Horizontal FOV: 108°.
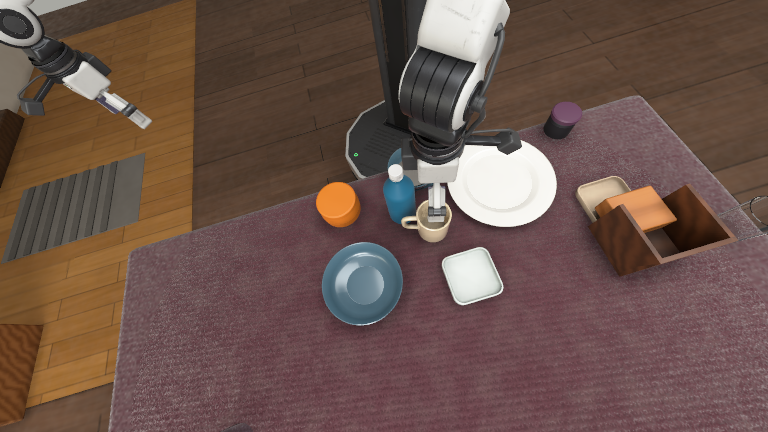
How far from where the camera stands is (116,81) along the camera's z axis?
234.5cm

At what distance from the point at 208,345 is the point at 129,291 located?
28.7cm

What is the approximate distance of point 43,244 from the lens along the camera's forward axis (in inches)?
69.61

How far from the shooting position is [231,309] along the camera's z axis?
0.685 m

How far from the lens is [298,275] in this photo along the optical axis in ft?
2.287

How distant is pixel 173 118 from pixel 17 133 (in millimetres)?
1340

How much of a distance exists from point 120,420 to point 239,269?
0.387 m

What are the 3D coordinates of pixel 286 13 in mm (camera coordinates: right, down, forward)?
(-832, -1728, 2424)

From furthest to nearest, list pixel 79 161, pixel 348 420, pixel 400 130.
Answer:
pixel 79 161, pixel 400 130, pixel 348 420

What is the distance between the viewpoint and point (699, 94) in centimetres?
160.7

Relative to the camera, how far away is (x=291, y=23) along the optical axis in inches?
92.91

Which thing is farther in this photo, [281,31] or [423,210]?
[281,31]

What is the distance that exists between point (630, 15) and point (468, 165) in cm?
221.0

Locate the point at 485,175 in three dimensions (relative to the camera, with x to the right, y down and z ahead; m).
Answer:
(0.262, -0.105, 0.733)

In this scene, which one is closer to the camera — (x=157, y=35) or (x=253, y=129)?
(x=253, y=129)

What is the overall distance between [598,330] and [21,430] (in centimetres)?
245.2

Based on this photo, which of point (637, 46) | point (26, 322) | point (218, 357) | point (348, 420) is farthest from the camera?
point (637, 46)

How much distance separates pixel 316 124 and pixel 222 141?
66.3 centimetres

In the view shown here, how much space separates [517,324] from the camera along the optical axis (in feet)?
1.946

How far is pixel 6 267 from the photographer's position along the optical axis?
1748 mm

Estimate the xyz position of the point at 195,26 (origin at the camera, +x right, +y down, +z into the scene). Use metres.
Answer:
(-1.668, -1.677, 2.513)

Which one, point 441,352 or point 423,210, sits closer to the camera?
point 441,352

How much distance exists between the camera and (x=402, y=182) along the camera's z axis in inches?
22.56
